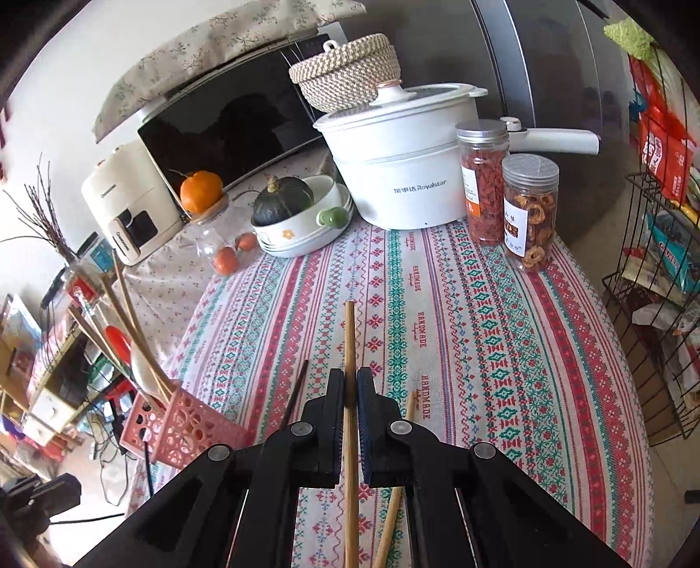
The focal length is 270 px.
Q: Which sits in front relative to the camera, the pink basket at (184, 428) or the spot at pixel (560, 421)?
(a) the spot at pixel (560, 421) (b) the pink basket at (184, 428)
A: a
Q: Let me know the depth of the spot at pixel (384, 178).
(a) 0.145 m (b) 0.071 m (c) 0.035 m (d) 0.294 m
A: d
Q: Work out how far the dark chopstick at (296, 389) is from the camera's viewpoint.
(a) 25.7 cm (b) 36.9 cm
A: a
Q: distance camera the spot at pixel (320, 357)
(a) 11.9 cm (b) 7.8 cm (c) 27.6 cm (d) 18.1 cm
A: c
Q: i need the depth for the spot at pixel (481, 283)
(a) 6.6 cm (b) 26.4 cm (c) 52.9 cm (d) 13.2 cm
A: b
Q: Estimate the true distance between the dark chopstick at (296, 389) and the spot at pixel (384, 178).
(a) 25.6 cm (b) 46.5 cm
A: a
